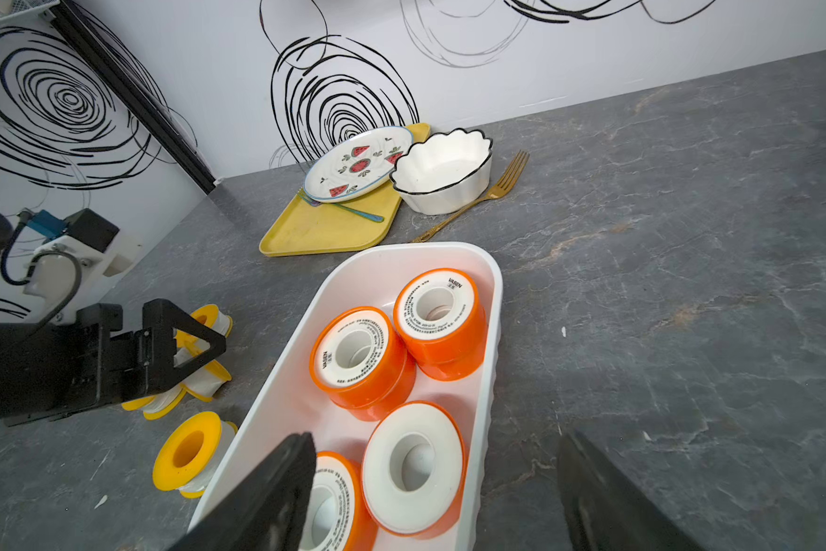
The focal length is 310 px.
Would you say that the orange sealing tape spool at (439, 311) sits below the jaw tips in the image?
No.
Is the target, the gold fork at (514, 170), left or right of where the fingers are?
Pretty sure it's right.
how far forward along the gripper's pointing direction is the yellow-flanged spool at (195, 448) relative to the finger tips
Still 11.9 cm.
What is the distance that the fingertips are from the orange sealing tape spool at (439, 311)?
About 16.0 cm from the orange sealing tape spool at (439, 311).
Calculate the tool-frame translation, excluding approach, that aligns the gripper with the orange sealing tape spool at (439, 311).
The sideways and vertical offset from the gripper's axis to the orange sealing tape spool at (439, 311) is 0.2 cm to the right and 5.4 cm down.
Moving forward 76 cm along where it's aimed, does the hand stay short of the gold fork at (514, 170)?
no
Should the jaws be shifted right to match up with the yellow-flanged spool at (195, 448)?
no
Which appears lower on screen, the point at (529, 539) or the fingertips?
The point at (529, 539) is lower in the photo.
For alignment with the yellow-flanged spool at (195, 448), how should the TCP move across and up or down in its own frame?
Aligning the claw with the yellow-flanged spool at (195, 448) in the gripper's own frame takes 21.4 cm to the left and 17.0 cm down.
